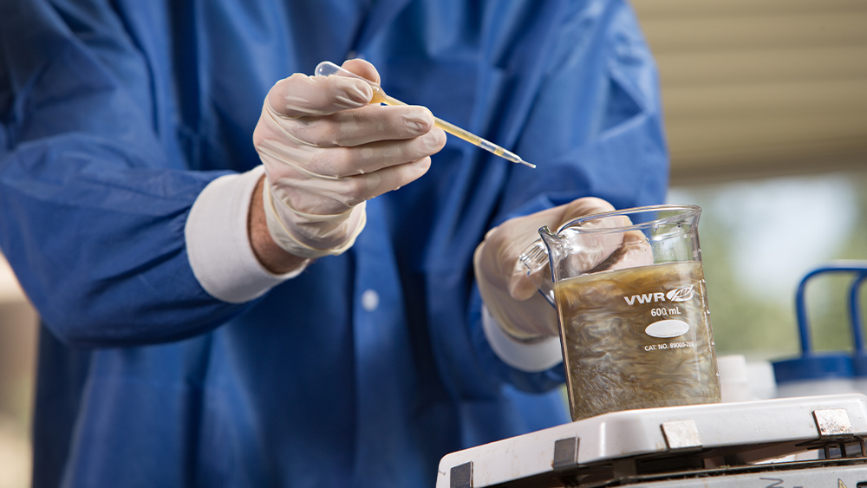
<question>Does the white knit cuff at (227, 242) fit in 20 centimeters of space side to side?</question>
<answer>Yes</answer>
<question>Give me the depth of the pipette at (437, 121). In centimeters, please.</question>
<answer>65.0</answer>
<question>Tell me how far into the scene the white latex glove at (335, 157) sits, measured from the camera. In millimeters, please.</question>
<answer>642</answer>
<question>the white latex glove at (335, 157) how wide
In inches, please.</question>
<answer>3.8</answer>
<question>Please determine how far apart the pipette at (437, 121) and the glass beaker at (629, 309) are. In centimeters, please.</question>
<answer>19.8</answer>
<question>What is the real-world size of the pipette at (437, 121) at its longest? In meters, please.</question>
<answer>0.152</answer>
